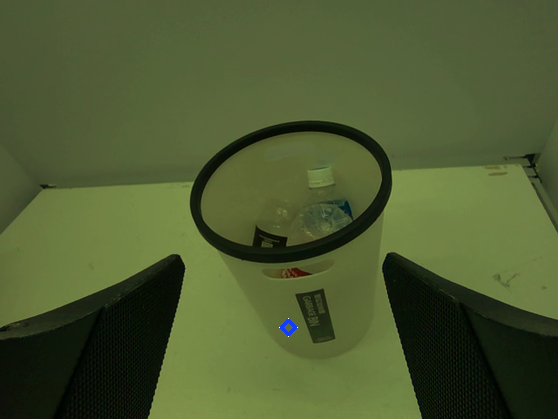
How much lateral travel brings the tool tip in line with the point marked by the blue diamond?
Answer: Right: 4 mm.
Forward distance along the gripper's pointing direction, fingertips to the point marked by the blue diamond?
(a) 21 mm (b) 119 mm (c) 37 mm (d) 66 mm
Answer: (d) 66 mm
